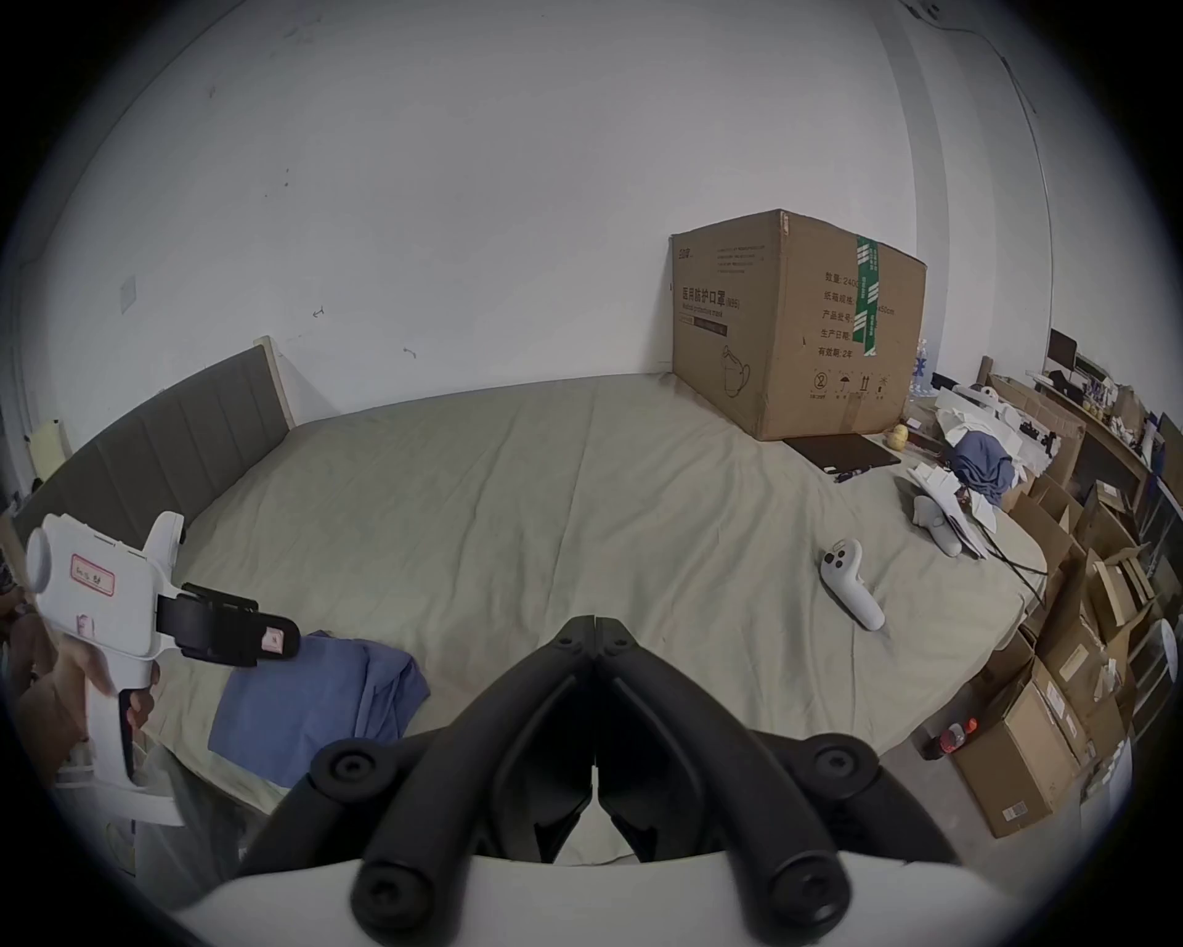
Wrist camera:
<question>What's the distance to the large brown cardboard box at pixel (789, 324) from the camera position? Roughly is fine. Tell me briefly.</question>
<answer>Approximately 596 millimetres.</answer>
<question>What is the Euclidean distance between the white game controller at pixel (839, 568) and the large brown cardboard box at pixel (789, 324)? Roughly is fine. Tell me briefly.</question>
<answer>Approximately 492 millimetres.</answer>
